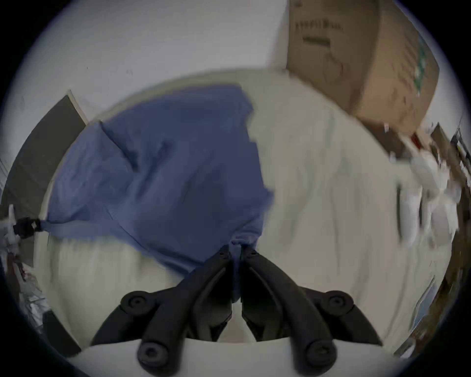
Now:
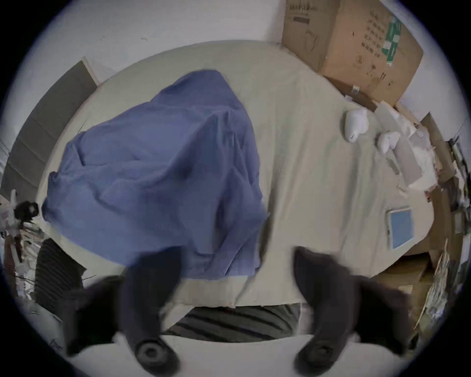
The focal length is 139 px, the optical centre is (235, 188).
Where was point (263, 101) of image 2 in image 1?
[311, 227]
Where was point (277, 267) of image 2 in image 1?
out of view
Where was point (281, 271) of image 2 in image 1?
out of view
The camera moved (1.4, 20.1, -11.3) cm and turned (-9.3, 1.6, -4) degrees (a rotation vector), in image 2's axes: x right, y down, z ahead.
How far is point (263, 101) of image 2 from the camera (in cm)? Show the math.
Match in image 1: (311, 227)
Lens distortion: too large to triangulate
Estimated depth ≈ 24.4 cm
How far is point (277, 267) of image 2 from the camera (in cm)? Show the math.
Match in image 1: out of view, so can't triangulate
Estimated depth ≈ 14.1 cm
